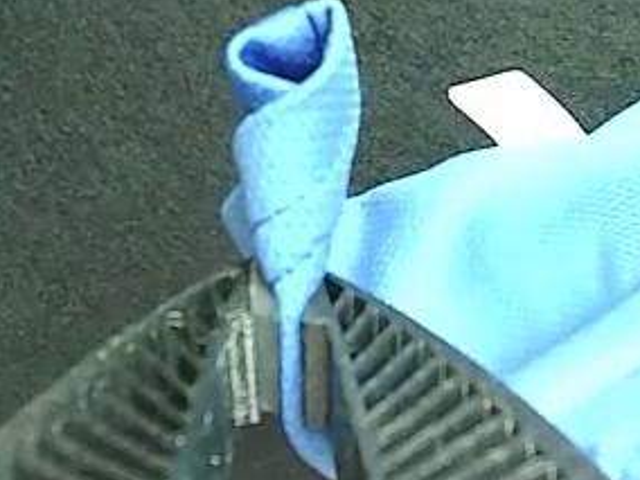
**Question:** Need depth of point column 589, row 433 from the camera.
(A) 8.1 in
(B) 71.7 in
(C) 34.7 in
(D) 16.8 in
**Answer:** (A)

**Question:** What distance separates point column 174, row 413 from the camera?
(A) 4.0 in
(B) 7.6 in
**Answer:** (A)

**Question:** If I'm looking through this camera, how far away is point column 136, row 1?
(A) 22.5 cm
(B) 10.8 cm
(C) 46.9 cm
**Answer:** (A)

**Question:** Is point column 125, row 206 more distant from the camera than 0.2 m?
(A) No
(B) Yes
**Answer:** (B)

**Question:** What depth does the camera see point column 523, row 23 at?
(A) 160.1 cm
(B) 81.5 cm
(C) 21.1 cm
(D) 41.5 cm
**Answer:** (C)

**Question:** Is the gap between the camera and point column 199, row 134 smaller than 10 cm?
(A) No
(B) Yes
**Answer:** (A)

